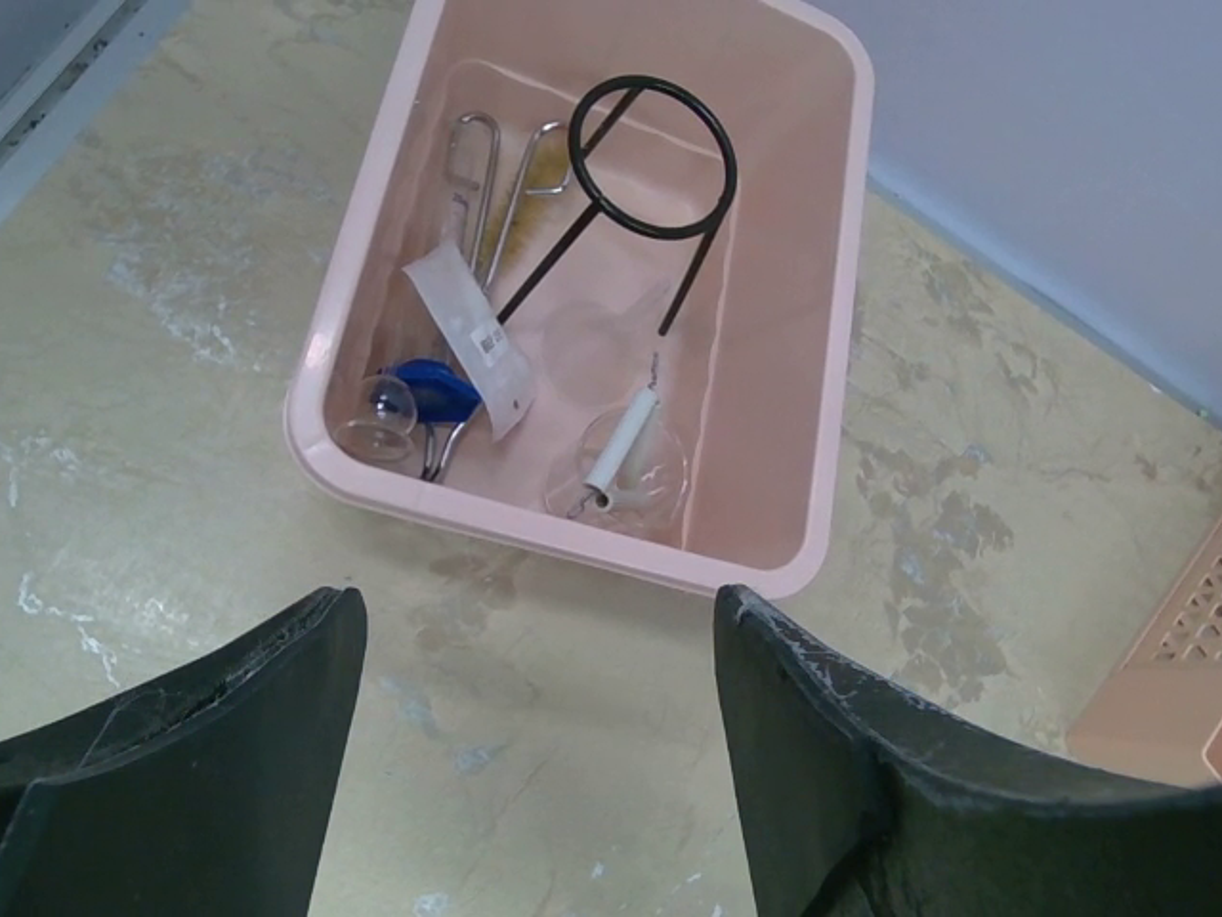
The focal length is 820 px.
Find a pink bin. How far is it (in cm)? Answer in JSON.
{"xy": [508, 58], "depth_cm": 44.3}
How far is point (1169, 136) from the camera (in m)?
0.475
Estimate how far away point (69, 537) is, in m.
0.373
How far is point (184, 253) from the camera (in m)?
0.417
